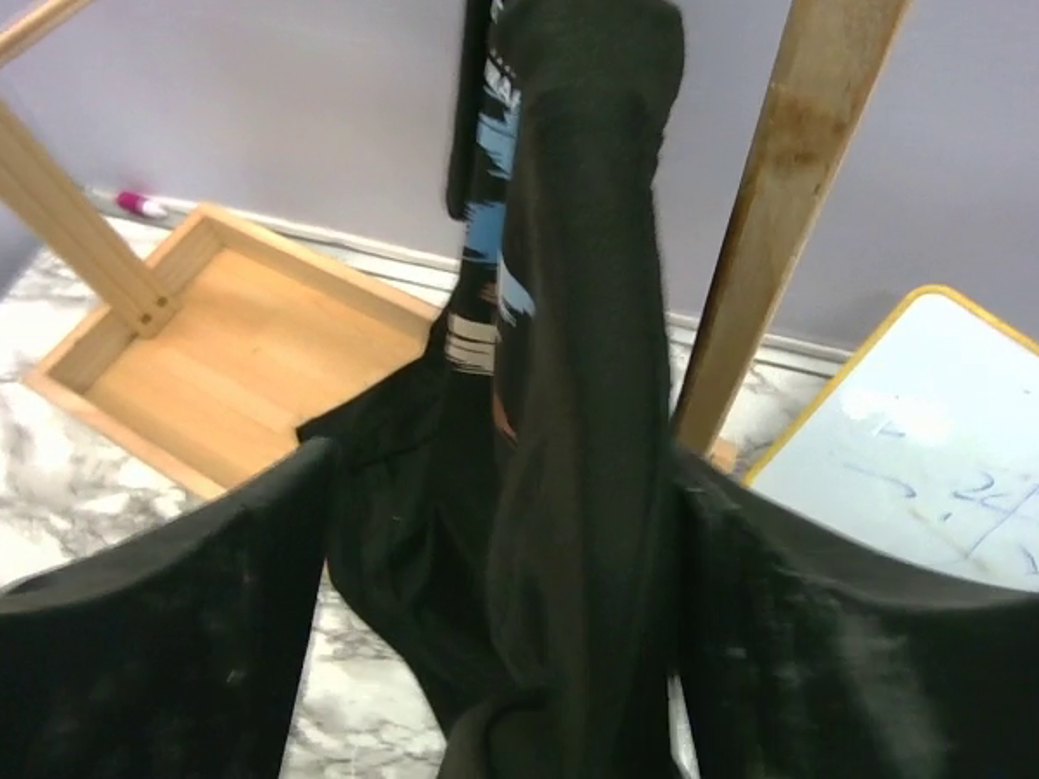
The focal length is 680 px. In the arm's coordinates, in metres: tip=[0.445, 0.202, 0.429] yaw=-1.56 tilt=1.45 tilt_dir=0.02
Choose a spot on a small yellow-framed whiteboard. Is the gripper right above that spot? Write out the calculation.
Small yellow-framed whiteboard: pixel (930, 454)
Where the gripper would land: (543, 691)
Error right in the image ≈ 0.275 m
Error up in the image ≈ 0.134 m
Image right, in the arm's axes = (cos(yaw), sin(yaw)) = (cos(-1.56), sin(-1.56)) = (0.011, -1.000)
Image up, in the arm's axes = (-sin(yaw), cos(yaw)) = (1.000, 0.011)
Move = error right × image right + error up × image up = 0.275 × (0.011, -1.000) + 0.134 × (1.000, 0.011) = (0.137, -0.274) m
Goal = tip + move = (0.445, 0.202) + (0.137, -0.274) = (0.582, -0.072) m
Length of the move = √(0.137² + (-0.274)²) = 0.306 m
Lined up (within 0.02 m)? 0.306 ≥ 0.02, so no
